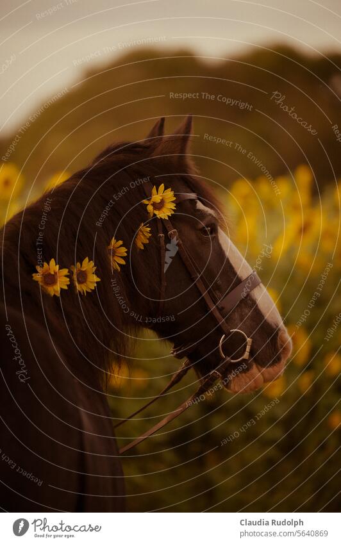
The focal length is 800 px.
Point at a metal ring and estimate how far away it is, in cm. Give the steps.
Position in the image: (246, 348)
Edge pixels: (219, 348), (250, 345)
Size in the image = √((250 − 219)² + (348 − 345)²) = 31 px
Real size ≈ 7.2 cm
Distance from the camera = focal length × real size / size in the image = 800 × 7.2 / 31 = 185.8 cm
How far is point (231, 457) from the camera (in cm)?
248.0
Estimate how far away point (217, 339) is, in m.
1.831
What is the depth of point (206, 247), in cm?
176.5
